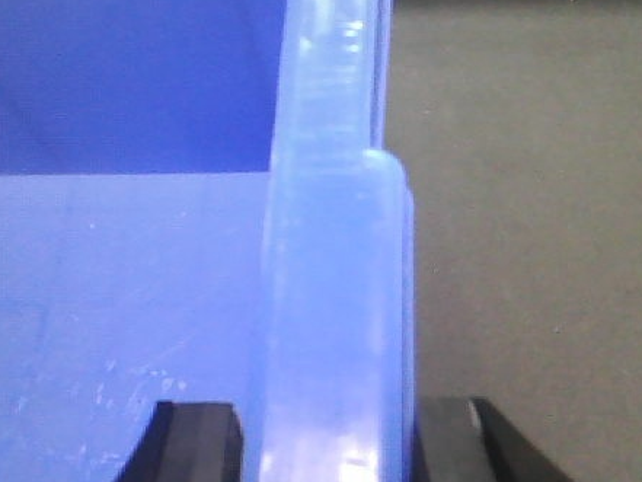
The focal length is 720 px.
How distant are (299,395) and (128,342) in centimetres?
20.3

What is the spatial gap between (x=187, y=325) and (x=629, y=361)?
1.286ft

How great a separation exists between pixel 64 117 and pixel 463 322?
38.6cm

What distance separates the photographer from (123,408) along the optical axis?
27.5 cm

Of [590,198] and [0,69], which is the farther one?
[590,198]

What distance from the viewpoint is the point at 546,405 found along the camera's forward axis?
0.535 metres

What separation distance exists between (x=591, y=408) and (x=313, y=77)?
485 mm

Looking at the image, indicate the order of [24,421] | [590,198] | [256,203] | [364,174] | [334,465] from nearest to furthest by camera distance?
1. [334,465]
2. [364,174]
3. [24,421]
4. [256,203]
5. [590,198]

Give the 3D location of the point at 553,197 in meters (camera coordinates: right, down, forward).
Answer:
(0.213, -0.040, 0.665)

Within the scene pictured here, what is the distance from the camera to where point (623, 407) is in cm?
52.8

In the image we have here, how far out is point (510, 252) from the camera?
2.063 feet

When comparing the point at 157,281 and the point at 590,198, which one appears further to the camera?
the point at 590,198

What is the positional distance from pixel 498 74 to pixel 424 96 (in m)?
0.086

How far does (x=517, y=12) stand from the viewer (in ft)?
2.662

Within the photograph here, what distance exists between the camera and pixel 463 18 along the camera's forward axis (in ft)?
2.652

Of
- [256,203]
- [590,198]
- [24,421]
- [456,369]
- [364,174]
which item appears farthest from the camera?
[590,198]

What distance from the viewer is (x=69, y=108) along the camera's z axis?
28.3 cm

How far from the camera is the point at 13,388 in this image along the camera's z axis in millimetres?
282

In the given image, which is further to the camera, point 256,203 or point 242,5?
point 256,203

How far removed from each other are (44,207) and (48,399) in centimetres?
9.2

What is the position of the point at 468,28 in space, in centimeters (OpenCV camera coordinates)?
(16.1, -23.4, 80.1)

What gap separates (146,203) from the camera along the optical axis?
1.051 ft

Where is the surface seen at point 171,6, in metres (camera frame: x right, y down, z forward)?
(-0.048, -0.074, 0.230)
